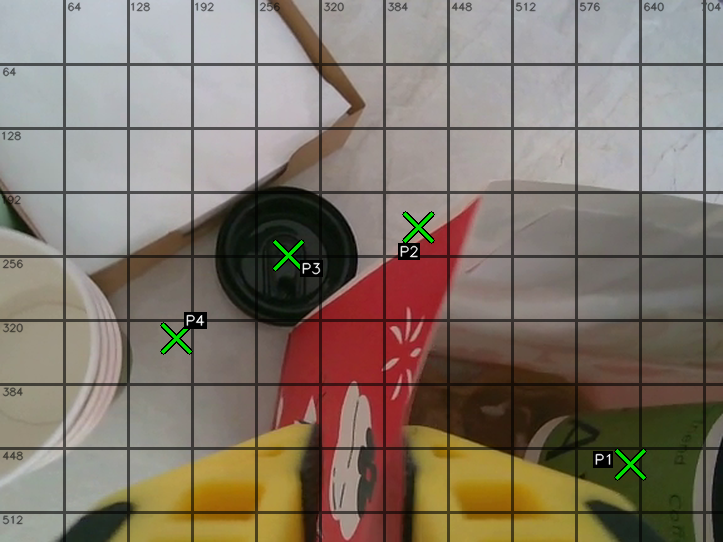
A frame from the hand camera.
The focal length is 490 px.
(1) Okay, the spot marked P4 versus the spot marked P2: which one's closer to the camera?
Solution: Going with the spot marked P4.
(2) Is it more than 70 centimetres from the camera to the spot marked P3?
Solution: nope
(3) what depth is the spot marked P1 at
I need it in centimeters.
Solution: Its depth is about 17.5 centimetres.
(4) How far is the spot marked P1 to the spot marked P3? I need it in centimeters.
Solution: 22.1 centimetres or so.
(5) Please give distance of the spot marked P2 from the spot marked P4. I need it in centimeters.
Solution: I get 19.1 centimetres.
